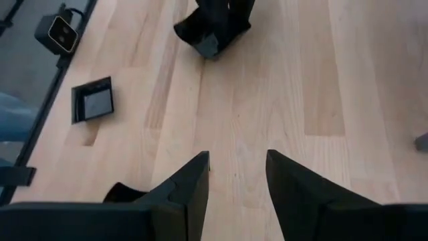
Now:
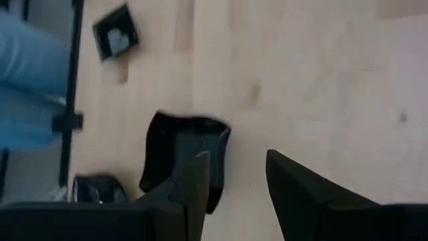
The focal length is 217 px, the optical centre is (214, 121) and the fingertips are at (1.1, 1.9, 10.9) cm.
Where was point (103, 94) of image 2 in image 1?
[64, 153]
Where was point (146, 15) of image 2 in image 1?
[126, 91]
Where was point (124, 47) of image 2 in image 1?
[97, 113]
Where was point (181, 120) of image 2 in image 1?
[138, 194]
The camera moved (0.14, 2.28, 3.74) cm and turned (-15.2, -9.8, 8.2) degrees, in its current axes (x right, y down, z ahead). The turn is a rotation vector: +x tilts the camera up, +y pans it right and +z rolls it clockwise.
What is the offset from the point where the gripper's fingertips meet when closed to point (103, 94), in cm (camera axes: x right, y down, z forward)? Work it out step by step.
Match in image 1: (64, 153)
Lens distortion: small, but the shift is too small to rely on once the turn is undone
Depth ≈ 30.0 cm
Right of the camera ≈ -15.5 cm
Down from the camera ≈ -3.9 cm
Offset = (right, down, depth) − fingertips = (-15.5, -3.9, 30.0) − (1.1, 1.9, 10.9) = (-16.6, -5.8, 19.1) cm
Would the fingertips close on that exact spot? no
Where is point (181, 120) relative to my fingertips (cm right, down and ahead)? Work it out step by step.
Match in image 1: (138, 194)
Lens distortion: small
With the camera's turn undone = (138, 194) rotated by (15.2, 9.8, -8.2) degrees = (187, 139)
Disparity in y = 139 − 120 = 19 px
Pixels from centre = 139 − 121 = 18 px
Depth = (focal length × move down − pixels from centre × move ahead) ÷ disparity = (217 × 2.28 − 18 × 3.74) ÷ 19 = (494.76 − 67.32) ÷ 19 = 427.44 ÷ 19 = 22.5 cm
Right of the camera = (x − centre x) × depth ÷ focal length = (181 − 214) × 22.5 ÷ 217 = -3.4 cm
Down from the camera = (y − centre y) × depth ÷ focal length = (120 − 121) × 22.5 ÷ 217 = -0.1 cm
Offset = (right, down, depth) − fingertips = (-3.4, -0.1, 22.5) − (1.1, 1.9, 10.9) = (-4.5, -2.0, 11.6) cm
Would the fingertips close on that exact spot? no
